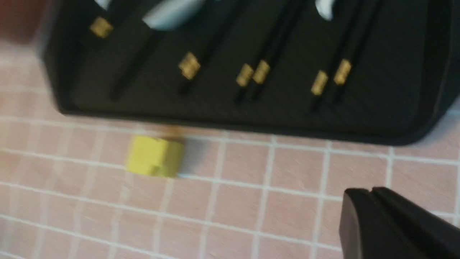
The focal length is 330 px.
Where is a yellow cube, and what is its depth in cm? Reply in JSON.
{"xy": [154, 156], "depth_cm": 30.5}
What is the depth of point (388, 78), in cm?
27.7
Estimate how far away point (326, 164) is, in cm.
28.3
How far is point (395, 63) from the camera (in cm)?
27.8
